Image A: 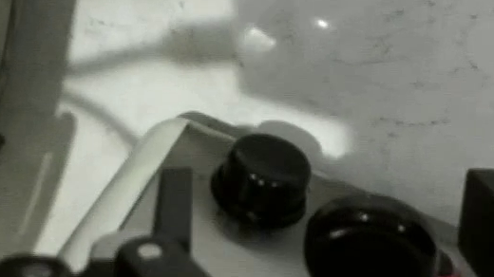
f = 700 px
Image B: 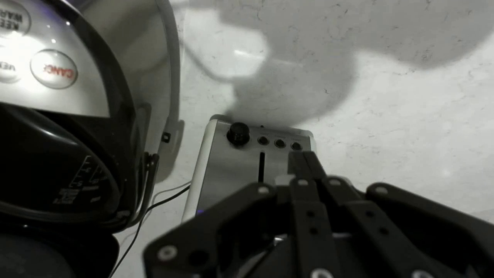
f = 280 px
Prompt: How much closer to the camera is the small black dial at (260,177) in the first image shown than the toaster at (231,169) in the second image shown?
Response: 0.134 m

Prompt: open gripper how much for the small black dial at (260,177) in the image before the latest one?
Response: 0.026 m

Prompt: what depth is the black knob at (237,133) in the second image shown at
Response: 0.347 m

